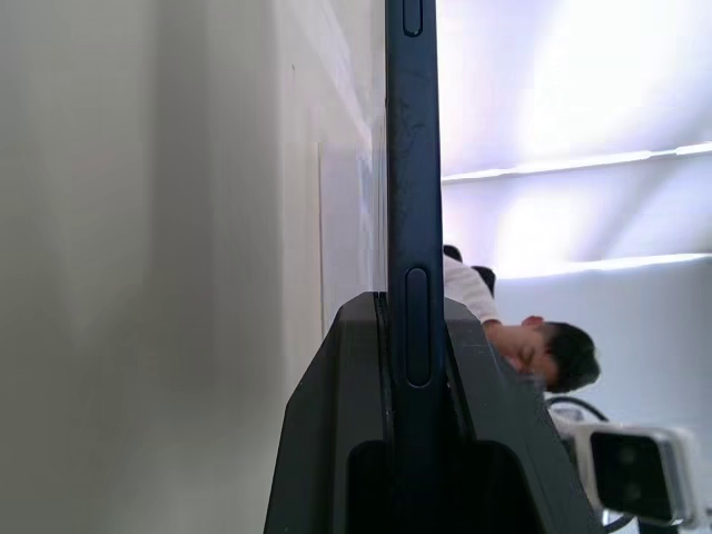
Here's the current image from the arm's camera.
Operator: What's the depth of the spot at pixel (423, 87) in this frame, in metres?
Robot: 0.070
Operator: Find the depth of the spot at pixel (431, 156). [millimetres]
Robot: 69
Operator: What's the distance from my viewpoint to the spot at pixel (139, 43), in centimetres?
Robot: 11.4
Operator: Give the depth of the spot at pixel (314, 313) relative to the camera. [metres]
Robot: 0.238
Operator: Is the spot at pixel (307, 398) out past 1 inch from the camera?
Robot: yes
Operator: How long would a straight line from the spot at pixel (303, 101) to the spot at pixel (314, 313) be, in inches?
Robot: 4.6
